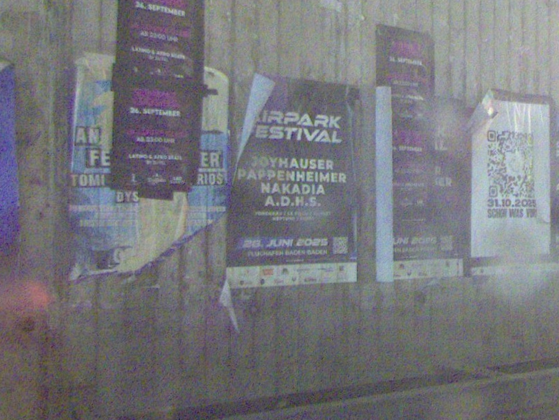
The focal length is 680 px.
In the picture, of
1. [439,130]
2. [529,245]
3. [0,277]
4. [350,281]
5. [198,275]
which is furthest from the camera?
[529,245]

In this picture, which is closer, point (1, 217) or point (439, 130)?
point (1, 217)

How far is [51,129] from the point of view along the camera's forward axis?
2502 mm

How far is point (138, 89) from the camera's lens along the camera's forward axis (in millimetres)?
2620

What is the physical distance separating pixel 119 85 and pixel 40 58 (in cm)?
27

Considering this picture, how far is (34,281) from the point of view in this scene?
251cm

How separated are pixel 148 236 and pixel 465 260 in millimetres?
1562

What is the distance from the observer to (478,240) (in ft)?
10.8

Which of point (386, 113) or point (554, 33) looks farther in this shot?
point (554, 33)

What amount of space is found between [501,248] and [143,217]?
1.79m

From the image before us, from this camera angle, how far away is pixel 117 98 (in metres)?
2.58

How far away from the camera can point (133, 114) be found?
2.60 meters

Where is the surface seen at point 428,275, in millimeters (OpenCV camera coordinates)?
(709, 302, 3161)

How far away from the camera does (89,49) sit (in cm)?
255

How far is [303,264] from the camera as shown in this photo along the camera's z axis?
9.55ft

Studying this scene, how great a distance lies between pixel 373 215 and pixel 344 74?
2.01ft

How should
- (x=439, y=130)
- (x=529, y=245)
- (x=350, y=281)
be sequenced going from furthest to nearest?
(x=529, y=245) > (x=439, y=130) > (x=350, y=281)

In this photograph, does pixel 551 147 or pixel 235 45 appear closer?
pixel 235 45

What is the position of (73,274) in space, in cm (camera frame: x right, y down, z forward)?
(-71, 22, 252)

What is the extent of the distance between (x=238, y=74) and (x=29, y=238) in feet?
3.20

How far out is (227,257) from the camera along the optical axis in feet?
9.12

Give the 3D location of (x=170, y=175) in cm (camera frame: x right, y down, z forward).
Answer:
(-40, -12, 264)

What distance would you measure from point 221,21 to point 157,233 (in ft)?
2.78
